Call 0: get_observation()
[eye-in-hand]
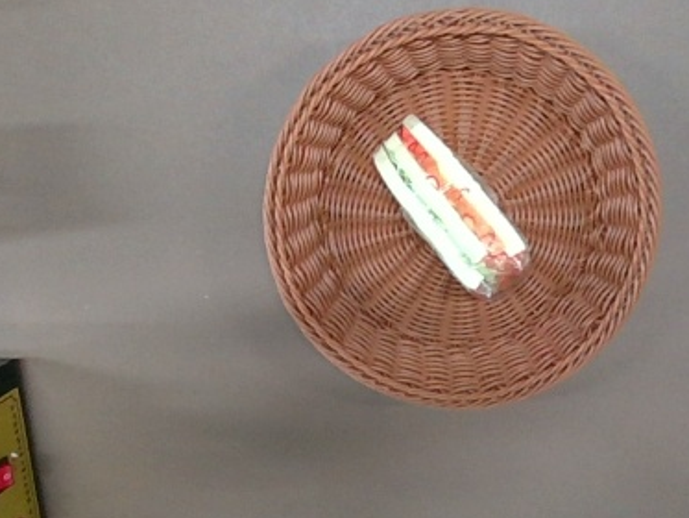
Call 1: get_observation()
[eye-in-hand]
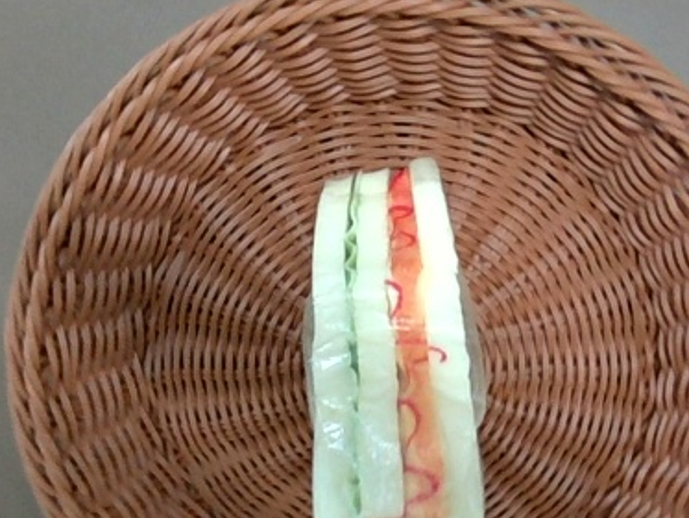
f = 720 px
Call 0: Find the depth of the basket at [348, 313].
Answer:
0.582 metres
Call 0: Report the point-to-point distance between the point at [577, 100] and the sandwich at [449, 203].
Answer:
0.130 metres
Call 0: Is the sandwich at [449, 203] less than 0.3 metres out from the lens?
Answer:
No
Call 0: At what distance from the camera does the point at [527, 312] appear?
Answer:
0.579 metres
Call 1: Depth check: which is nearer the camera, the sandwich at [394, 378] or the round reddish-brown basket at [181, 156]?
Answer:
The sandwich
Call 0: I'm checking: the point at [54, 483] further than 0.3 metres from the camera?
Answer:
Yes
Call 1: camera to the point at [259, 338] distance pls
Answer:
0.308 metres
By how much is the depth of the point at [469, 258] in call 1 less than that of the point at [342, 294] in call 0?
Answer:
0.290 metres
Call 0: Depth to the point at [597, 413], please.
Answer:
0.597 metres
